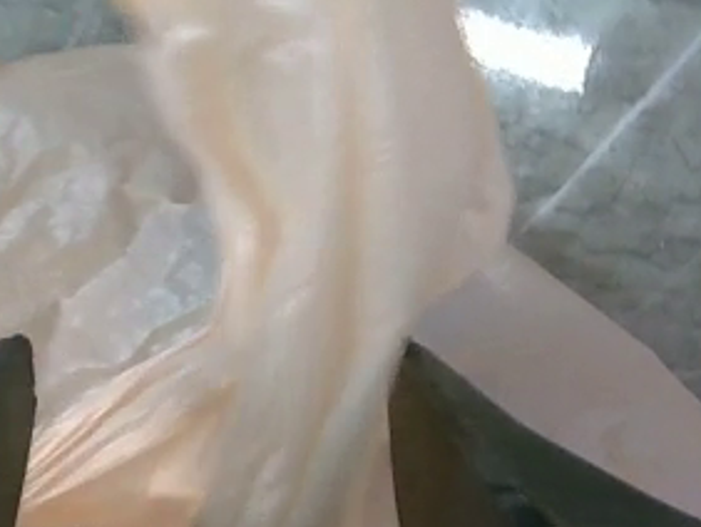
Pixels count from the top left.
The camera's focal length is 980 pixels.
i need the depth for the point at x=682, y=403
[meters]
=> 0.243
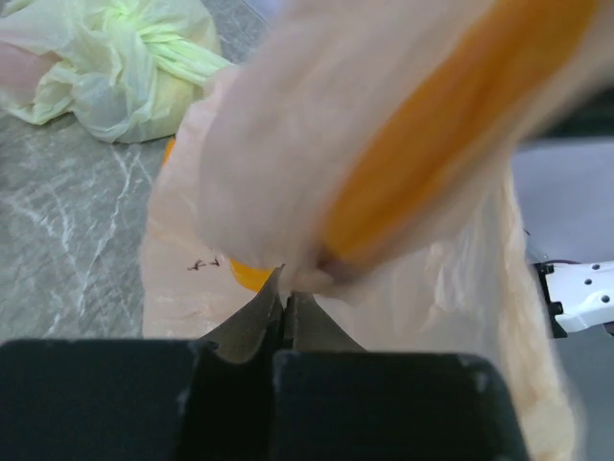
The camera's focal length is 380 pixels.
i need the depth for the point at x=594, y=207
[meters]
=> 0.612
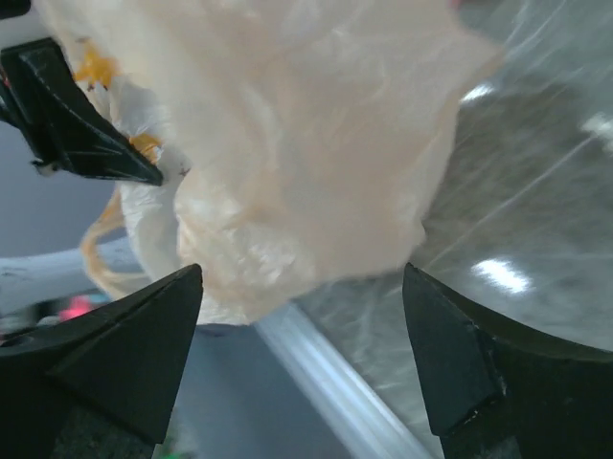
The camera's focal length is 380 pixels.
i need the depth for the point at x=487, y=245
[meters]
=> 0.351
